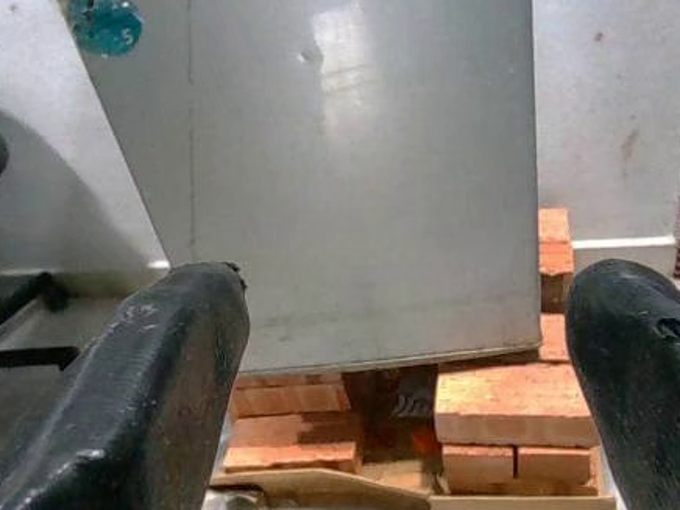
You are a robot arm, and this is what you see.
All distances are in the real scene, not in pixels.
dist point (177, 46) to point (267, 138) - 4.8 inches
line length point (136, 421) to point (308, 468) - 35.2 inches
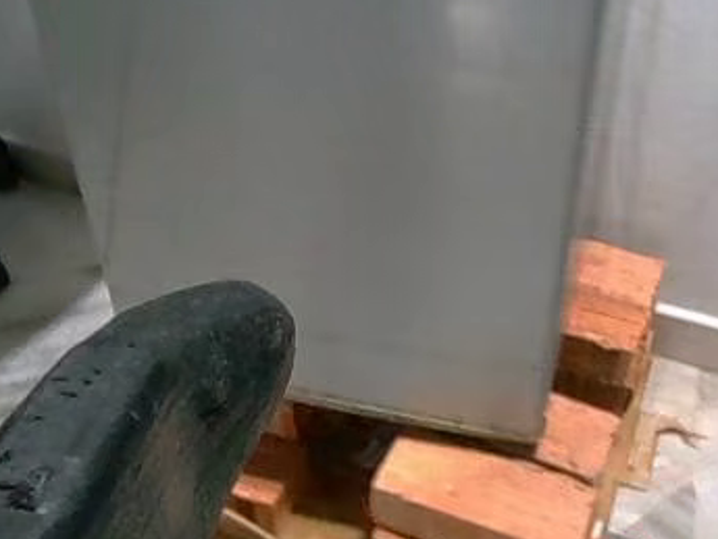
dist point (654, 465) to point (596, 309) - 8.6 inches
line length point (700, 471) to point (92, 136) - 30.0 inches
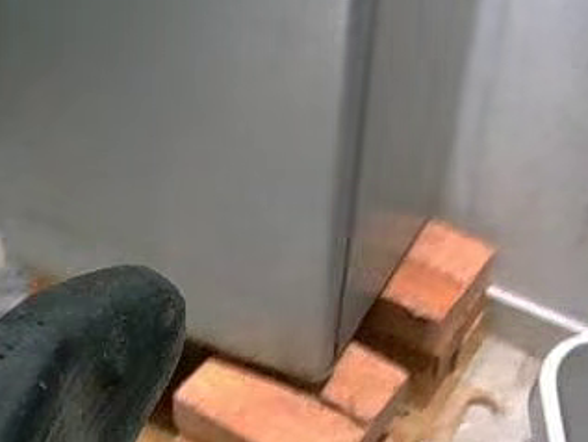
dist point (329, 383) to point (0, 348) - 29.8 inches
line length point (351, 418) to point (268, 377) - 4.0 inches
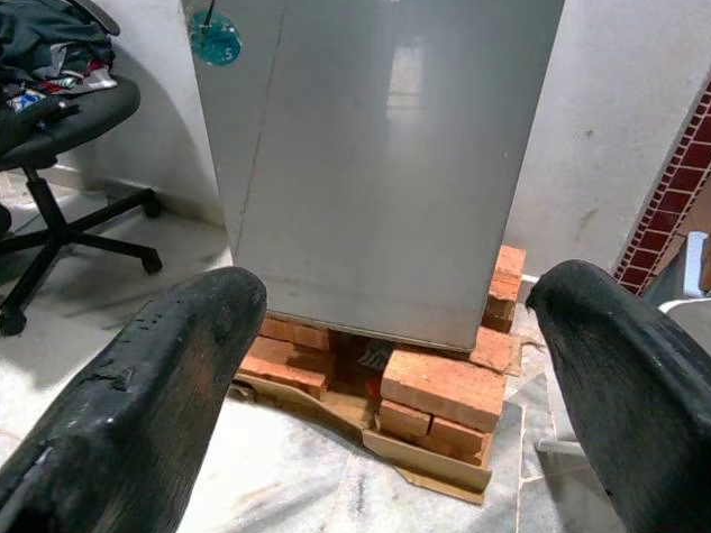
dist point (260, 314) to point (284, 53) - 20.2 inches
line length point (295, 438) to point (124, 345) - 34.4 inches
